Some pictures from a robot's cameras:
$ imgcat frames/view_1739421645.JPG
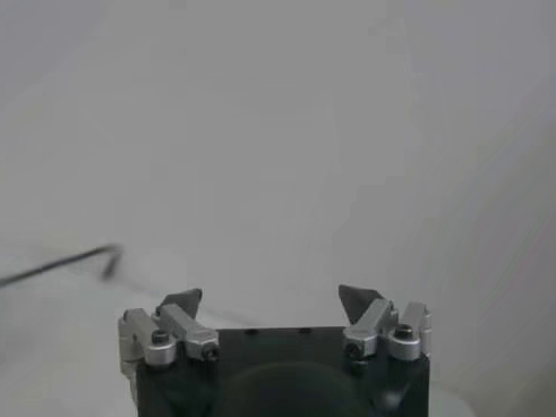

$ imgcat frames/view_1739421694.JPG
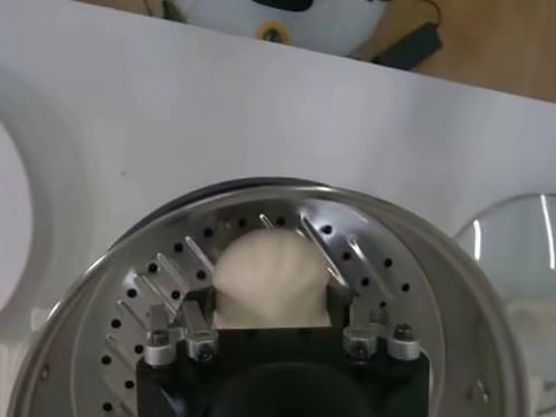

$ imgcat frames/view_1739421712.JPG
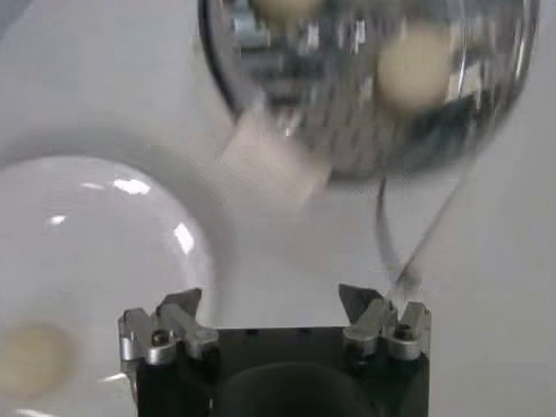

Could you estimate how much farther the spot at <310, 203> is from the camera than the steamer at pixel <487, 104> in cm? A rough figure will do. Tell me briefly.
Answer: Close to 17 centimetres.
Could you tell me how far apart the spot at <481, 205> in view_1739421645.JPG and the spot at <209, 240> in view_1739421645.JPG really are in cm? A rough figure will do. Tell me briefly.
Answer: Looks like 33 centimetres.
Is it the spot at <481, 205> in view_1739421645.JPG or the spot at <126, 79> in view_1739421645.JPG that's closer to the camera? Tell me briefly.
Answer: It looks like the spot at <481, 205> in view_1739421645.JPG is nearer.
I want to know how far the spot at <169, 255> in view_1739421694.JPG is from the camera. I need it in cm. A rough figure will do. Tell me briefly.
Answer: 27 centimetres or so.
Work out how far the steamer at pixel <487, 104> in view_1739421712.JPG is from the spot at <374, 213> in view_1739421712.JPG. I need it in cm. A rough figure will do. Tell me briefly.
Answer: Roughly 24 centimetres in a straight line.
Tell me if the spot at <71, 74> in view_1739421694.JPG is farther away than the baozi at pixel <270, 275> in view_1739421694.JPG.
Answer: Yep.
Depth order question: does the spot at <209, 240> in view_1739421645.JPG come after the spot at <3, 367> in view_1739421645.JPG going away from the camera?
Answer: Yep.
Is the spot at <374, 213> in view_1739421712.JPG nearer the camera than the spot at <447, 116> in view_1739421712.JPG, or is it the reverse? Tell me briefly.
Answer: The spot at <447, 116> in view_1739421712.JPG, I think.
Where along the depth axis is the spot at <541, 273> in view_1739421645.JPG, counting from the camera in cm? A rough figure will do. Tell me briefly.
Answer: 41 centimetres from the camera.
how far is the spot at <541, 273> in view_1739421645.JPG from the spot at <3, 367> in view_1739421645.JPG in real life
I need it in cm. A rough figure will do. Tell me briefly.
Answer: It's about 56 centimetres.
